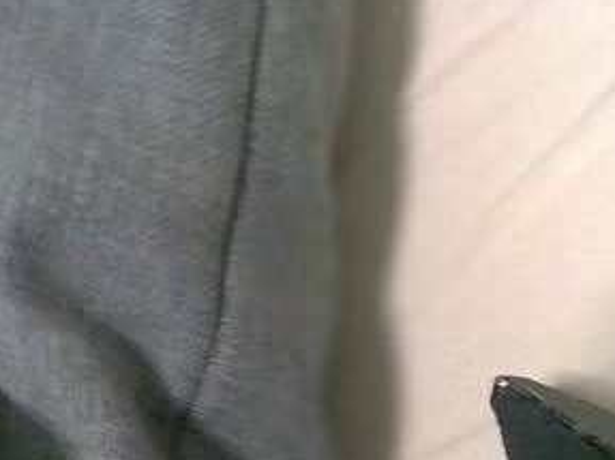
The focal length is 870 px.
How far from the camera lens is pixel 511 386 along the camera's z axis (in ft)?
0.374

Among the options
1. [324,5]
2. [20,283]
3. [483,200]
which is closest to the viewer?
[20,283]

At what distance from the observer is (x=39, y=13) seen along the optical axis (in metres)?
0.114

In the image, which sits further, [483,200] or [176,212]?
[483,200]

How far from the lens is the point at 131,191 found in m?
0.106

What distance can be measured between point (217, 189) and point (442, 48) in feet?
0.287

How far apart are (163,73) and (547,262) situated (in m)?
0.074

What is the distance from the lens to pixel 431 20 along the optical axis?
0.187 meters

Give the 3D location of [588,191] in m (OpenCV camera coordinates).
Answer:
(0.045, -0.006, 0.153)

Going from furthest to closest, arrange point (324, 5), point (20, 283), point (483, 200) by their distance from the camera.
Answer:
1. point (483, 200)
2. point (324, 5)
3. point (20, 283)

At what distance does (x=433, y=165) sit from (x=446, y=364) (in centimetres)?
4.0

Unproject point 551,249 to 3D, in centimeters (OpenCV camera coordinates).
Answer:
(3.9, 0.3, 15.2)

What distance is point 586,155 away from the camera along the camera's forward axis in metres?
0.156

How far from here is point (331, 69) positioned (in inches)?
5.33

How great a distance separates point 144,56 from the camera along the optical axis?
0.113 m

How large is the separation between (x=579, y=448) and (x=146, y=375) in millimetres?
48

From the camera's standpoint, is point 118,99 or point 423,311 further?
point 423,311

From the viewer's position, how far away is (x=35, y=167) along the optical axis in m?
0.106

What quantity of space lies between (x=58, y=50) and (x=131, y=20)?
0.034 ft

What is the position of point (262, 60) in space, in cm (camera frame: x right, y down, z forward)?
(-0.6, -2.3, 12.1)

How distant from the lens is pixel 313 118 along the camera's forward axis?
0.127m

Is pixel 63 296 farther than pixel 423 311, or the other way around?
pixel 423 311

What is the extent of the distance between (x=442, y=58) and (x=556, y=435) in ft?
0.324
